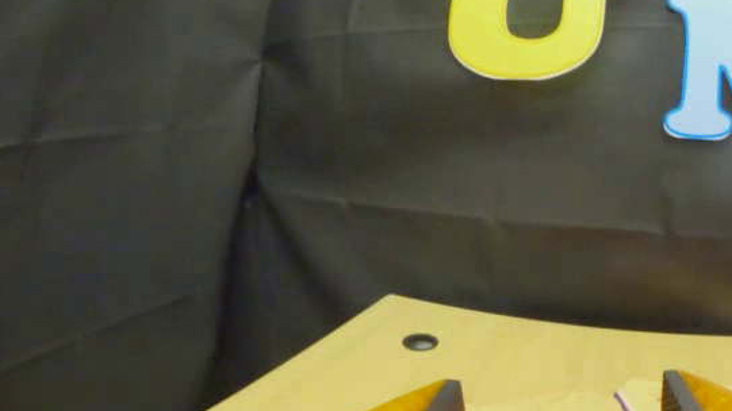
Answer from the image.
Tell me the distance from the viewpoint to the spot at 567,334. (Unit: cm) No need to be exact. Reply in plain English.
Looking through the camera, the spot at 567,334 is about 64 cm away.
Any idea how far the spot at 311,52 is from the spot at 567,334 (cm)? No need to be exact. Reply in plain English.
The spot at 567,334 lies at a distance from the spot at 311,52 of about 91 cm.
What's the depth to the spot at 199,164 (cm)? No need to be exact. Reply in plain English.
Measured from the camera, the spot at 199,164 is 104 cm away.
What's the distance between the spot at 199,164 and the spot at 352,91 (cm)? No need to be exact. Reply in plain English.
The vector from the spot at 199,164 to the spot at 352,91 has a length of 44 cm.
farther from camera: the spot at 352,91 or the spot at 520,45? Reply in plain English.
Comparing the spot at 520,45 and the spot at 352,91, the more distant object is the spot at 352,91.
